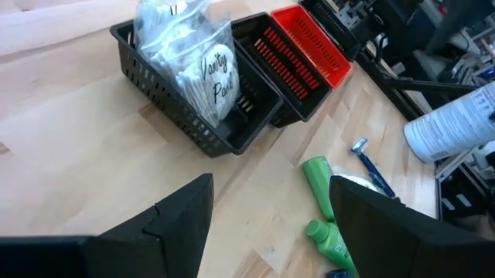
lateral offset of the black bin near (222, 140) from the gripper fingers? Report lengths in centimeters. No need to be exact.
3 left
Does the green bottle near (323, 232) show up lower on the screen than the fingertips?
yes
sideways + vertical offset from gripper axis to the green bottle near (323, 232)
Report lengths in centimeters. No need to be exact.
7 right, then 14 down
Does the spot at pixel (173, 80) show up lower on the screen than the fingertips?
no
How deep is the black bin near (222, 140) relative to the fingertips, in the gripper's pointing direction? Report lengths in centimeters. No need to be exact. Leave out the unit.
11
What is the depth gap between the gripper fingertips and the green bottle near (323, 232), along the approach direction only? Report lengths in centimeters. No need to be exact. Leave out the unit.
13
